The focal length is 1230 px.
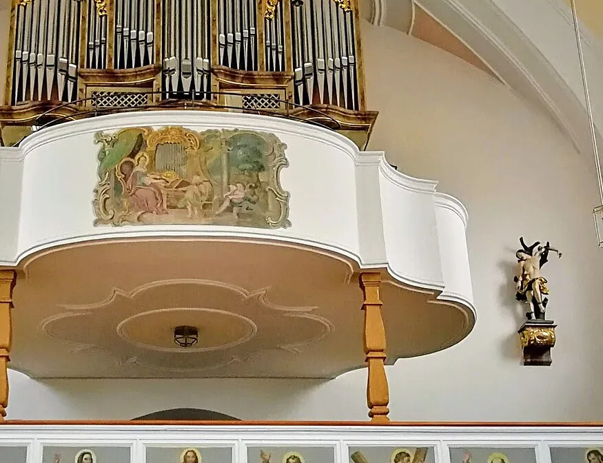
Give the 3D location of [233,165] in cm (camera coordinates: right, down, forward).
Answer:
(-62, -61, 1119)

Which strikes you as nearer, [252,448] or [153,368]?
[252,448]

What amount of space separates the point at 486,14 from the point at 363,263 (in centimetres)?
481

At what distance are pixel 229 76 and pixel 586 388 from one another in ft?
17.9

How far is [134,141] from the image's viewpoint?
1119cm

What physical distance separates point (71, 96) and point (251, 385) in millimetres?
3903

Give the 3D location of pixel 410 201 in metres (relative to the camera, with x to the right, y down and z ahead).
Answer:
(1.05, -0.29, 12.10)

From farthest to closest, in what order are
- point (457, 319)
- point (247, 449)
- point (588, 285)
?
point (588, 285)
point (457, 319)
point (247, 449)

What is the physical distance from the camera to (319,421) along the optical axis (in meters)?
11.2

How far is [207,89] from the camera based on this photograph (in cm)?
1291

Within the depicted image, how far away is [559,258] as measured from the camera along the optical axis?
15173 millimetres

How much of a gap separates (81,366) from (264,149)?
13.0ft

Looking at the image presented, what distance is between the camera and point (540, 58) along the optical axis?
14.9 meters

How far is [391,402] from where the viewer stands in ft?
47.1

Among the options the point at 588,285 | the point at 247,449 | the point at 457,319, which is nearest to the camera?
the point at 247,449

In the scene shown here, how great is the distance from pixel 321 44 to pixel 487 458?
17.1ft

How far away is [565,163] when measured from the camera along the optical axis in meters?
15.7

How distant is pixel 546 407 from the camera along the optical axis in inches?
565

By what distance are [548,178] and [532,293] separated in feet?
5.96

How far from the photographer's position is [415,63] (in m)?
15.9

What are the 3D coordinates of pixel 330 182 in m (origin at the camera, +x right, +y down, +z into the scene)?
(0.26, -0.45, 11.45)

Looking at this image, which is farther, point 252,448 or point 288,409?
point 288,409
